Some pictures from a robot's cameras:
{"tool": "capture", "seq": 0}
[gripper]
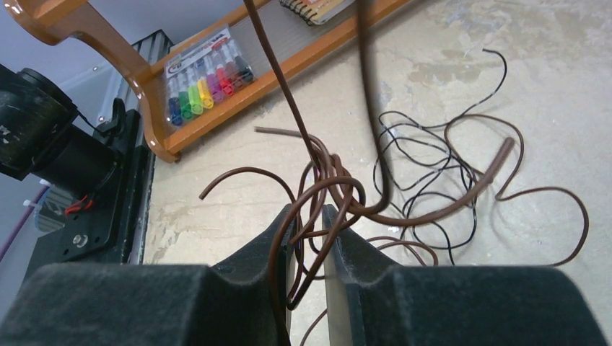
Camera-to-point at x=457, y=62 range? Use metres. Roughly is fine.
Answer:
0.27m
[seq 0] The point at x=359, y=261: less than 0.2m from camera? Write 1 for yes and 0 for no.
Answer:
1
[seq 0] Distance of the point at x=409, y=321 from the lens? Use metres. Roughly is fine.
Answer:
0.03m
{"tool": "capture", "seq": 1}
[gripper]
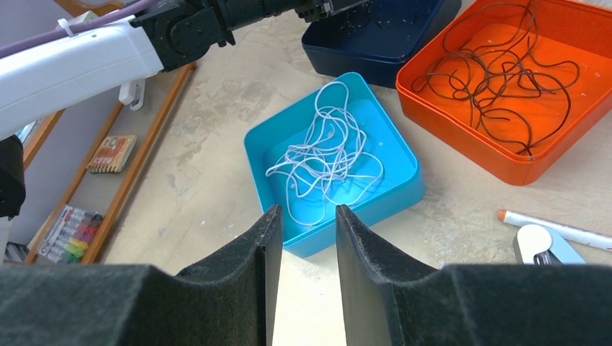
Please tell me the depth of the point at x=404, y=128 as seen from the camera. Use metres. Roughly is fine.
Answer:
0.41m
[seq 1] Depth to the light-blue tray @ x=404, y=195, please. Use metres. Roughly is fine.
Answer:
0.34m
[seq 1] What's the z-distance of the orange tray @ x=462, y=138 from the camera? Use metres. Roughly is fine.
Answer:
0.34m
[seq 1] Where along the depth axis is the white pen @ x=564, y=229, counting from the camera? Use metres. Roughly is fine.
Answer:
0.28m
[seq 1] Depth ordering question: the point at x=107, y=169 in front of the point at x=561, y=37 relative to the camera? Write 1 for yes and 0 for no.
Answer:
0
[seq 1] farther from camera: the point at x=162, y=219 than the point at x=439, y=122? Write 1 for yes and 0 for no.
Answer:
1
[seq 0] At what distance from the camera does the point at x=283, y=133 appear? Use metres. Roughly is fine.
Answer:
0.31m
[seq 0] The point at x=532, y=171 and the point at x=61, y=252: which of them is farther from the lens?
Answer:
The point at x=61, y=252
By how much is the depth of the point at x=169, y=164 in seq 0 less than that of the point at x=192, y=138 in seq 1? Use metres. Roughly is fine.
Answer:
0.23m
